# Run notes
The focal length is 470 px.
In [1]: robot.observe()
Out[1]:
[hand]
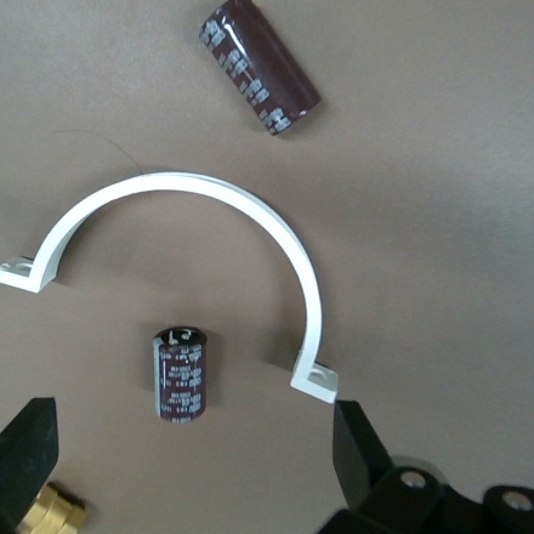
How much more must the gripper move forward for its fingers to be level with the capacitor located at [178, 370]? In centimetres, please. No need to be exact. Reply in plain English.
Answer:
Something like 9 cm.
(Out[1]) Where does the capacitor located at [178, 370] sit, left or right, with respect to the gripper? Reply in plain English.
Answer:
Should be left.
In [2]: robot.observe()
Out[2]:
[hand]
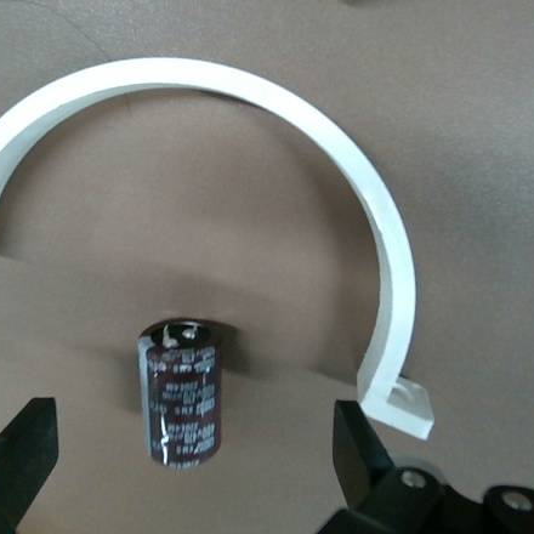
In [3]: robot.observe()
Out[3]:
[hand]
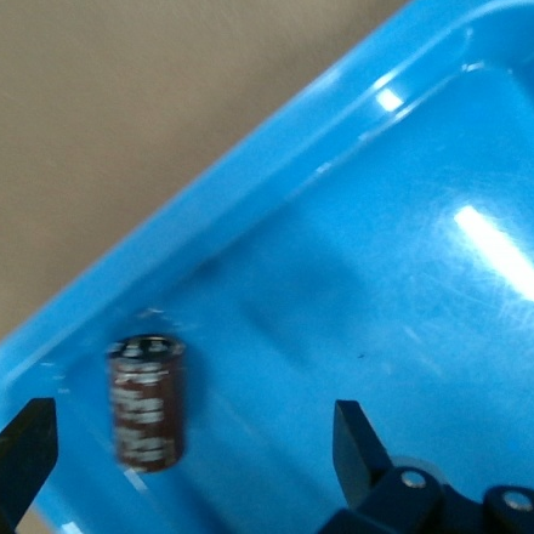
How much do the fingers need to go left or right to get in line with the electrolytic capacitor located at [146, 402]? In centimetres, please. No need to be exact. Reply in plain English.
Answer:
Estimate: 2 cm to the left.
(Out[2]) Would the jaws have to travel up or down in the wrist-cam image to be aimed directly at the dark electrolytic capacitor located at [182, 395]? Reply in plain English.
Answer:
Up, toward the dark electrolytic capacitor located at [182, 395].
